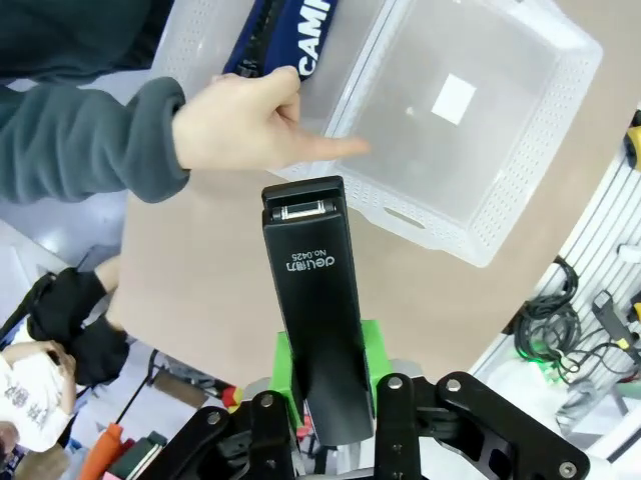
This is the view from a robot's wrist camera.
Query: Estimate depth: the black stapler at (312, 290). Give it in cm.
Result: Looks like 12.1 cm.
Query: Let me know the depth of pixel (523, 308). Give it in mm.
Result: Roughly 610 mm from the viewpoint.
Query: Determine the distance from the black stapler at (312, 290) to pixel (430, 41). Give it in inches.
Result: Around 13.9 in.
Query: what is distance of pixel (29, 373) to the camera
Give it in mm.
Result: Its depth is about 1200 mm.
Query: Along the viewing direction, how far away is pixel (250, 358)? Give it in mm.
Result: I'd say 588 mm.
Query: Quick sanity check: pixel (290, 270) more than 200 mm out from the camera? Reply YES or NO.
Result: NO
